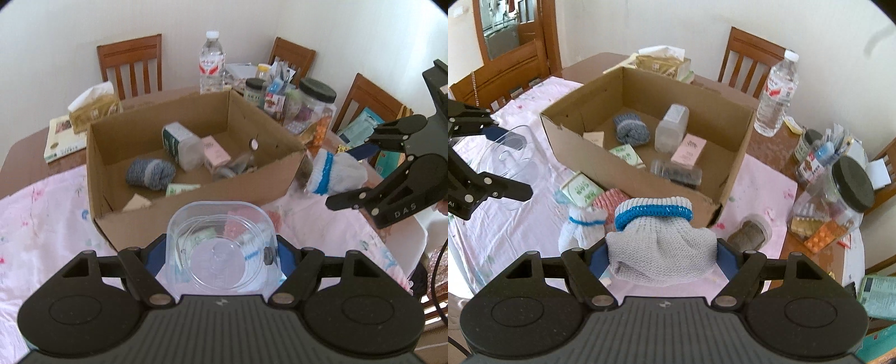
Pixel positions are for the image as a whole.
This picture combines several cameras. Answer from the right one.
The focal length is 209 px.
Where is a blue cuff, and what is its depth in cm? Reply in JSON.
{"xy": [654, 212], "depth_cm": 13.4}
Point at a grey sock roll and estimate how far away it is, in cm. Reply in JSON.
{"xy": [631, 130], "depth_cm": 35.2}
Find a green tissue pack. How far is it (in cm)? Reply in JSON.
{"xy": [582, 192], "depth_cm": 29.3}
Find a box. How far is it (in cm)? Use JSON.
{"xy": [739, 132], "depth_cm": 36.0}
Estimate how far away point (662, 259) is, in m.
0.11
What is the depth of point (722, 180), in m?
0.36
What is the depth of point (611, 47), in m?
1.39
